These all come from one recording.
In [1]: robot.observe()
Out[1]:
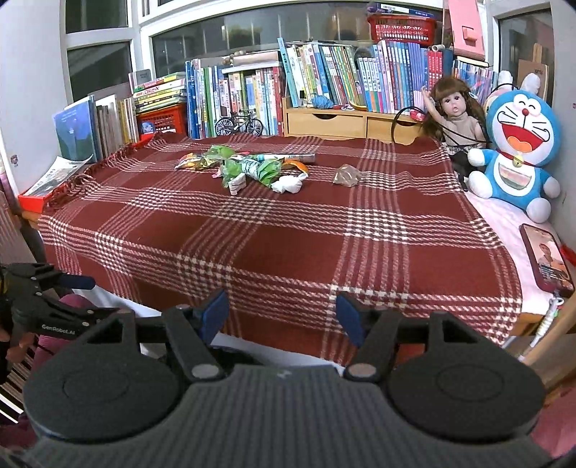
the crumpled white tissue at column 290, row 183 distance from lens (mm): 453
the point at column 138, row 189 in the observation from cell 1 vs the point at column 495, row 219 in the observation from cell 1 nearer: point at column 495, row 219 in the observation from cell 1
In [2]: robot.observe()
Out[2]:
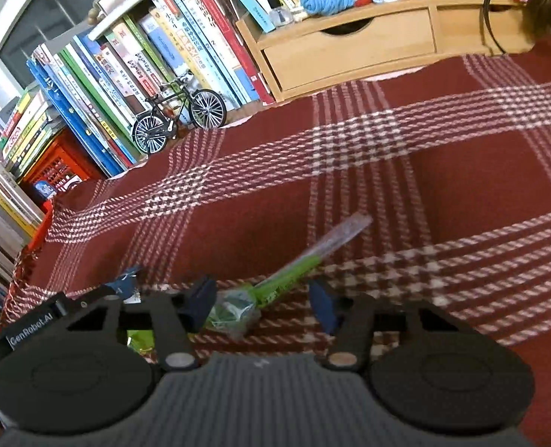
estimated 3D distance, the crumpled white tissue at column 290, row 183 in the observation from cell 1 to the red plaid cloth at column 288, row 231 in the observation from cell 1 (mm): 116
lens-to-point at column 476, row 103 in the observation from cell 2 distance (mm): 203
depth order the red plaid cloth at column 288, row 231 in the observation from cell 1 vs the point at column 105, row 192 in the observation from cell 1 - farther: point at column 105, row 192 in the observation from cell 1
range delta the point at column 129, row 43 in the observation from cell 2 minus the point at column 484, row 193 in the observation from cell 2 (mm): 162
